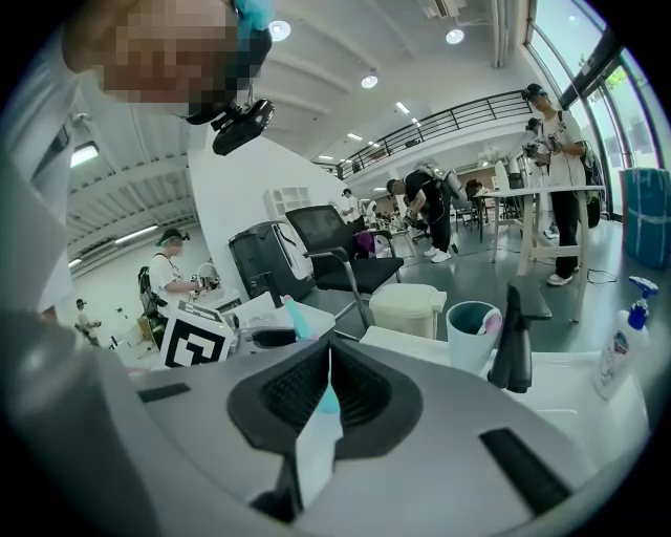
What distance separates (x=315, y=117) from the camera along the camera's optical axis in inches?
192.74

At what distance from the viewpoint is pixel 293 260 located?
1897 mm

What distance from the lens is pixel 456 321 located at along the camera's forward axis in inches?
8.30

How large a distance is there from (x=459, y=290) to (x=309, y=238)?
4.186 ft

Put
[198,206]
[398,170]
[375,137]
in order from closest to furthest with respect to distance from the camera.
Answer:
[198,206] → [398,170] → [375,137]

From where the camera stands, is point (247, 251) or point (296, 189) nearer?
point (247, 251)

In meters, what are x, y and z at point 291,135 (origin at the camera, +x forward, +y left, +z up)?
(5.525, 1.839, 5.437)

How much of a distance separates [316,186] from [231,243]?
2.713 metres

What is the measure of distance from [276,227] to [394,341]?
1778mm

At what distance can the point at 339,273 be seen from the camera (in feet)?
3.472

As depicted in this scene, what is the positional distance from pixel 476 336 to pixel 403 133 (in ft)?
21.920

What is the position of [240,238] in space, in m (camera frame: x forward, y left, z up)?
(1.581, 1.042, 0.276)

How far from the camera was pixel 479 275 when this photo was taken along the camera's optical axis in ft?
3.872

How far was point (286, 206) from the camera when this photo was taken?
302.2 cm

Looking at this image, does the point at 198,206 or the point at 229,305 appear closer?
the point at 229,305

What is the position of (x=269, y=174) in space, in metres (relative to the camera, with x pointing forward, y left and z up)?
(2.842, 1.329, 1.814)

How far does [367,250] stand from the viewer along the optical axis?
4.124ft

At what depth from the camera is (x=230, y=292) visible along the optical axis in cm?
127.3

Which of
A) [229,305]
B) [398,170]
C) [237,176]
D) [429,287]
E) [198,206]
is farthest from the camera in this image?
[398,170]

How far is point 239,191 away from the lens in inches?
94.28

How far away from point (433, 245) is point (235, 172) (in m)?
3.447

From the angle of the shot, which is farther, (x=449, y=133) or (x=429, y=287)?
(x=449, y=133)

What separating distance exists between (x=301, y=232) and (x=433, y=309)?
876 mm
